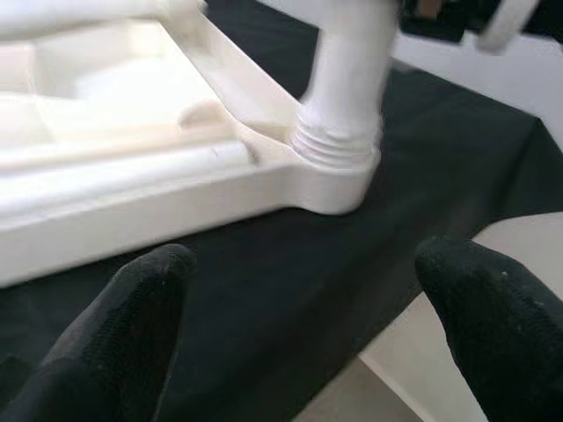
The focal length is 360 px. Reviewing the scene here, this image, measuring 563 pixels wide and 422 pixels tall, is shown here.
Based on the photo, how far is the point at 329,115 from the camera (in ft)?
0.580

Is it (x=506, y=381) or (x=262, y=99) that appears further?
(x=262, y=99)

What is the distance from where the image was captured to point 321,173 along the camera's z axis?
0.189 meters

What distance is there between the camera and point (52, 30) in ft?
0.967

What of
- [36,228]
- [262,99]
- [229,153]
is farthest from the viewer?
[262,99]

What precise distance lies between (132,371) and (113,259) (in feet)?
0.419

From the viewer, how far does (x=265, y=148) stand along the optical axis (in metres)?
0.200

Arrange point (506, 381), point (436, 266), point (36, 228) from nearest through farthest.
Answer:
1. point (506, 381)
2. point (436, 266)
3. point (36, 228)

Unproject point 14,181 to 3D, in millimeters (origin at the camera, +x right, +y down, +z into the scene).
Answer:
(-123, -14, 157)

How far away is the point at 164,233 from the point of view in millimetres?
177

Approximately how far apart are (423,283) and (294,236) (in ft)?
0.371

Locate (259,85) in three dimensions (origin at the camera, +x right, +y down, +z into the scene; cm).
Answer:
(-2.1, -10.1, 28.1)

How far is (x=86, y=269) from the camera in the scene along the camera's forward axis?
17.1 centimetres

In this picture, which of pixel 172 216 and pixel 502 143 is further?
pixel 502 143

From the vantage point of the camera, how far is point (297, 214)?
0.714ft

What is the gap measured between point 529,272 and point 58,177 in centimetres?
18.2

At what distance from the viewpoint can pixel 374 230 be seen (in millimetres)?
223

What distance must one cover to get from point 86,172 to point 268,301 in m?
0.108

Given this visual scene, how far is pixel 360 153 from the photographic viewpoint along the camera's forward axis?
0.187m

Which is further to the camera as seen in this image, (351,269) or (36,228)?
(351,269)

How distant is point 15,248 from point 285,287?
0.122m

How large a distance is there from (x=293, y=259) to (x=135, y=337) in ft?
0.438

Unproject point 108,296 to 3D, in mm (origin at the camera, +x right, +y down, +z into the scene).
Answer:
(-35, 17, 69)
